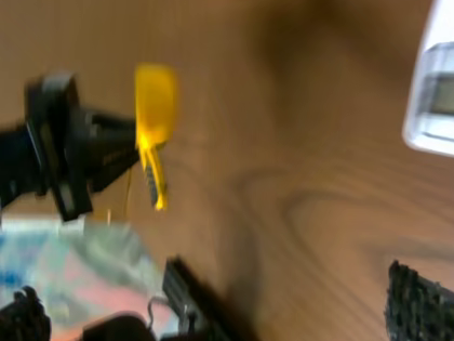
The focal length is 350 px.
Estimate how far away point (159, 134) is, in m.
0.272
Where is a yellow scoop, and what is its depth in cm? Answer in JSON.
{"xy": [156, 78], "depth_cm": 27.7}
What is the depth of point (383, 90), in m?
0.261
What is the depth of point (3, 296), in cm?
88.9
